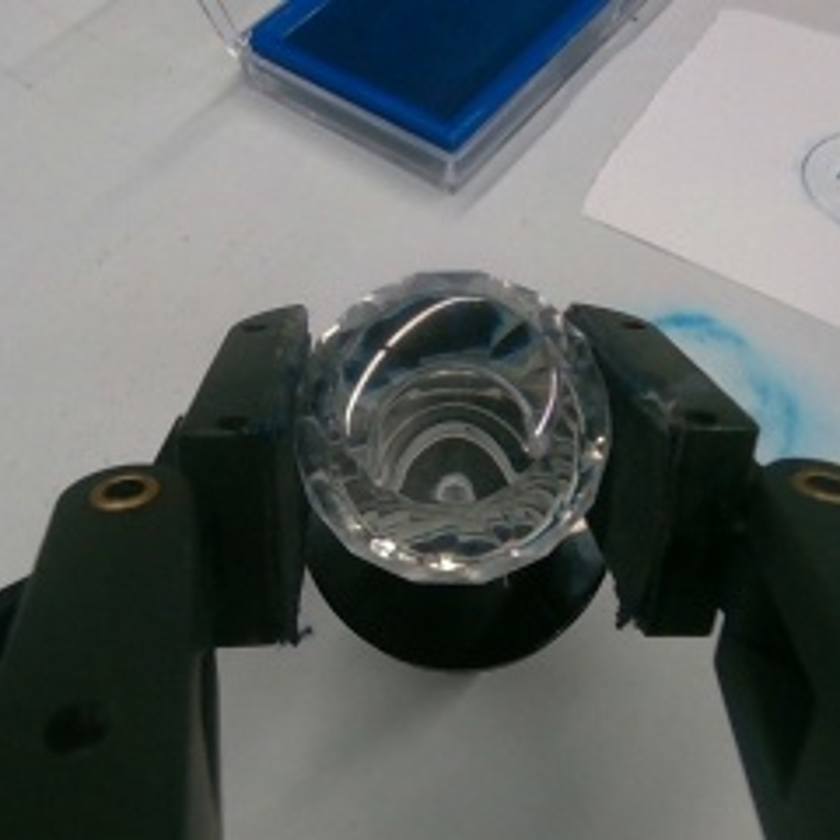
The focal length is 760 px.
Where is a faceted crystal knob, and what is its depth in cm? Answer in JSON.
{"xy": [453, 414], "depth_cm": 10.1}
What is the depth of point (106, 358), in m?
0.203
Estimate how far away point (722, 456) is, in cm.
8.1
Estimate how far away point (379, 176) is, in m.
0.226
